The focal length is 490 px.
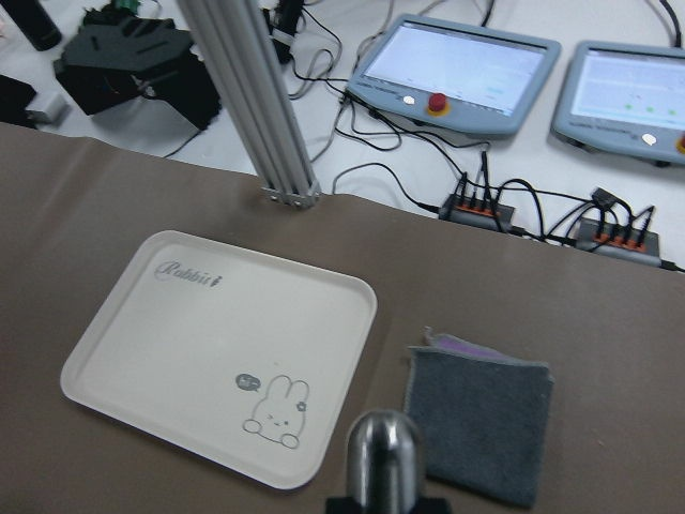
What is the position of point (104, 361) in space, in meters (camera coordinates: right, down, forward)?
(-0.265, 0.117, 0.548)

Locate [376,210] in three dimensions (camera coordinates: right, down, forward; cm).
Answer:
(3.9, -5.4, 59.5)

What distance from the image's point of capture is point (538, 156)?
28.50 inches

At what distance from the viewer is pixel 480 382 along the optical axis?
46.1 cm

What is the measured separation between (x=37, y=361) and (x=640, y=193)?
78.1cm

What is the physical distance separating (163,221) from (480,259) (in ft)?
1.311

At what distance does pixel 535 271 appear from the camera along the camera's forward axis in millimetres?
520

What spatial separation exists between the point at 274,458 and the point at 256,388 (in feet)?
0.238

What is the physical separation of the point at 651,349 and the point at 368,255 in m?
0.292

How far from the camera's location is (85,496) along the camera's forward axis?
47.4 cm

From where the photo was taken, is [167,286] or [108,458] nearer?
[108,458]

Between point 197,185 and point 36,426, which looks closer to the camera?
point 36,426

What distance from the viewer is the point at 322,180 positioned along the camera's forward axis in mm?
776

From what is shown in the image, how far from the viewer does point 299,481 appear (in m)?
0.445

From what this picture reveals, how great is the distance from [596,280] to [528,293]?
7.0 cm

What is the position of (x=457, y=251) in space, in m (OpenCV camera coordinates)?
(0.126, -0.005, 0.548)

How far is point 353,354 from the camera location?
505 mm

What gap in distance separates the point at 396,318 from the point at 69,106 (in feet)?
2.761

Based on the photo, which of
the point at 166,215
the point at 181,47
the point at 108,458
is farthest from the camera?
the point at 181,47

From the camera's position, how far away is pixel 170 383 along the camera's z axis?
20.51 inches

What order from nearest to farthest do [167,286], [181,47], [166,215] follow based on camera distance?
[167,286] < [166,215] < [181,47]

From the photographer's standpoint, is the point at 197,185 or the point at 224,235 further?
the point at 197,185

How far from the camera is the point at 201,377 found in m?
0.519
